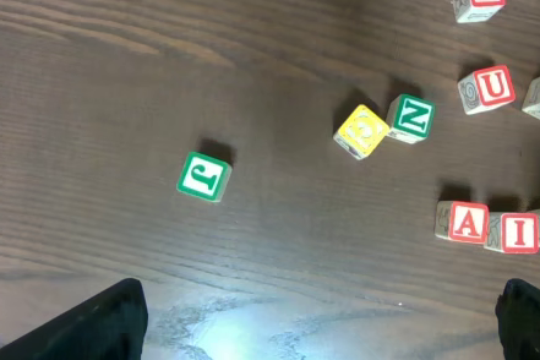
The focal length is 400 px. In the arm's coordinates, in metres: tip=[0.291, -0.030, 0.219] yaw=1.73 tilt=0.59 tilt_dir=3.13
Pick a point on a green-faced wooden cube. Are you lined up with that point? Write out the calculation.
Green-faced wooden cube: at (206, 174)
Going straight down, the gripper lands at: (283, 238)
Error right in the image ≈ -0.058 m
Error up in the image ≈ 0.048 m
Image right, in the arm's axes = (cos(yaw), sin(yaw)) = (cos(1.73), sin(1.73)) = (-0.159, 0.987)
Image up, in the arm's axes = (-sin(yaw), cos(yaw)) = (-0.987, -0.159)
Move = error right * image right + error up * image up = -0.058 * (-0.159, 0.987) + 0.048 * (-0.987, -0.159) = (-0.038, -0.065) m
Goal = tip + move = (0.291, -0.030) + (-0.038, -0.065) = (0.253, -0.095) m
Distance to move = sqrt((-0.038)^2 + (-0.065)^2) = 0.075 m
Lined up (within 0.02 m)? 0.075 >= 0.02, so no
